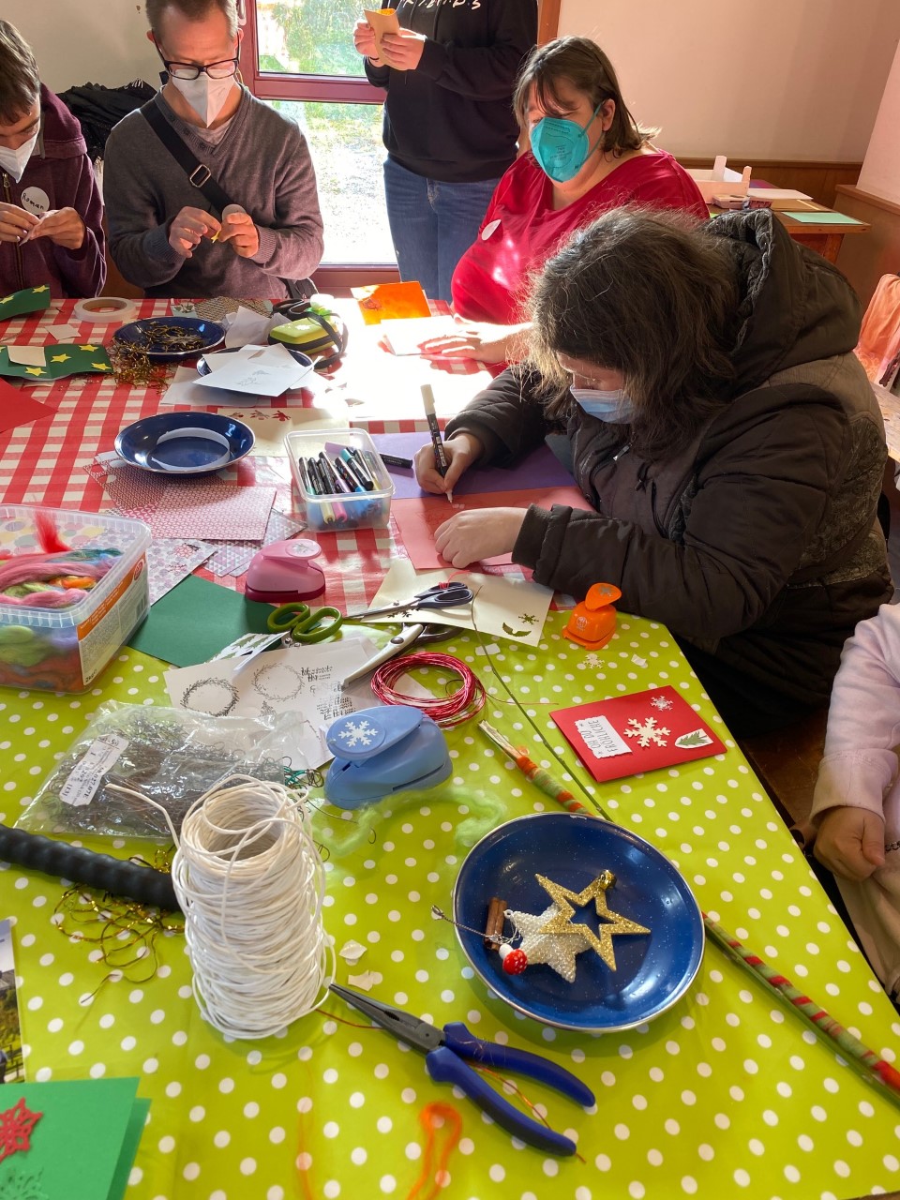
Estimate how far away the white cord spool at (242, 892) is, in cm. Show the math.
Edges: (228, 779), (276, 1035)
True size ≈ 19.3 cm
Apparent size = √((276 - 228)² + (1035 - 779)²) = 260 px
Focal length ≈ 880 px
Depth = focal length · true size / apparent size = 880 · 19.3 / 260 = 65.3 cm
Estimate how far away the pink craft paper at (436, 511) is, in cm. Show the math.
Edges: (395, 525), (591, 509)
True size ≈ 31.5 cm
Apparent size = √((591 - 395)² + (525 - 509)²) = 197 px
Depth = focal length · true size / apparent size = 880 · 31.5 / 197 = 140.7 cm
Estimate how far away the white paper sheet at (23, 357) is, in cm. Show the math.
Edges: (7, 354), (45, 356)
True size ≈ 7.6 cm
Apparent size = √((45 - 7)² + (356 - 354)²) = 38 px
Depth = focal length · true size / apparent size = 880 · 7.6 / 38 = 176.0 cm
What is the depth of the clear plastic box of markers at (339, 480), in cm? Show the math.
Edges: (292, 484), (393, 484)
True size ≈ 15.4 cm
Apparent size = 393 - 292 = 101 px
Depth = focal length · true size / apparent size = 880 · 15.4 / 101 = 134.2 cm
